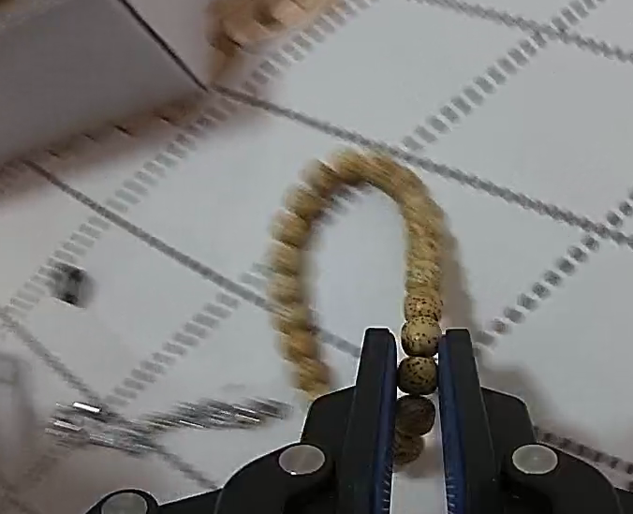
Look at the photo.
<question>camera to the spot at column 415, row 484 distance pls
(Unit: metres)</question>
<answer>0.143</answer>
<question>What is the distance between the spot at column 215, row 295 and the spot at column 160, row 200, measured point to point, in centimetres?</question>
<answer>4.1</answer>
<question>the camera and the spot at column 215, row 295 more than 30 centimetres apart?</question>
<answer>No.</answer>
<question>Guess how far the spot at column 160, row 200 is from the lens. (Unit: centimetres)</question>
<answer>19.2</answer>
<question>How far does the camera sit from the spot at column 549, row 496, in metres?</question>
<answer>0.066</answer>
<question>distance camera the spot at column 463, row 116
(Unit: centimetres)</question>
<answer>16.4</answer>
